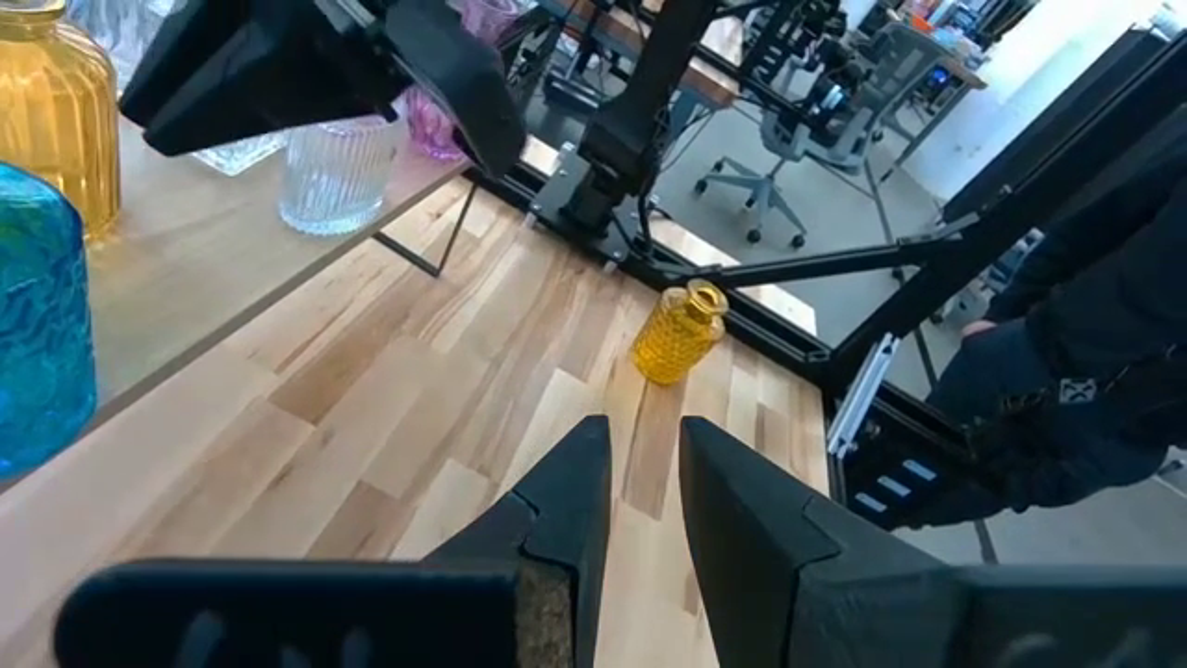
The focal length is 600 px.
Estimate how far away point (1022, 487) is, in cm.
75.3
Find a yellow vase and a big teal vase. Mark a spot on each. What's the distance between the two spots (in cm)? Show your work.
Yellow vase: at (681, 331), depth ≈ 57.9 cm
Big teal vase: at (47, 351), depth ≈ 17.6 cm
Offset across the image ≈ 24.4 cm
Depth offset = 57.9 − 17.6 = 40.3 cm
Distance = √(offset across the image² + depth offset²) = √(24.4² + 40.3²) = 47.1 cm
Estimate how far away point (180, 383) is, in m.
0.388
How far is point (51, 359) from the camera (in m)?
0.179
